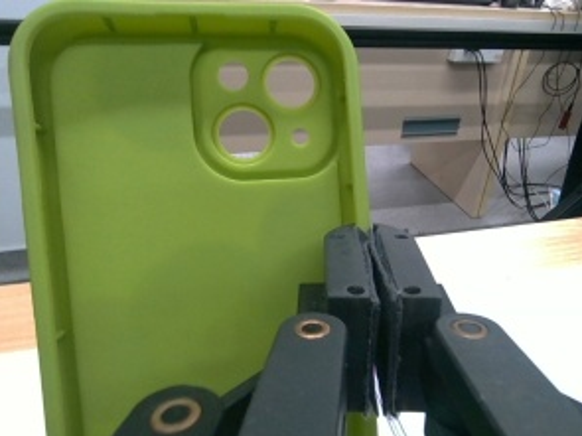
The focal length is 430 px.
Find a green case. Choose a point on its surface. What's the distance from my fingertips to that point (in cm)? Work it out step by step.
Where the fingertips would meet: pixel (359, 264), depth ≈ 11.4 cm
Green case: pixel (178, 227), depth ≈ 13.4 cm
Forward = object depth − fingertip depth = 13.4 − 11.4 = 2.0 cm
Right of the fingertips ≈ -5.5 cm
Down from the fingertips ≈ -1.0 cm
Distance = √(forward² + right² + down²) = √(2.0² + (-5.5)² + (-1.0)²) = 5.9 cm
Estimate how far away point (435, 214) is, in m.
1.72
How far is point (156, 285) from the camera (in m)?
0.13
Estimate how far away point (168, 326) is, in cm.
13.3
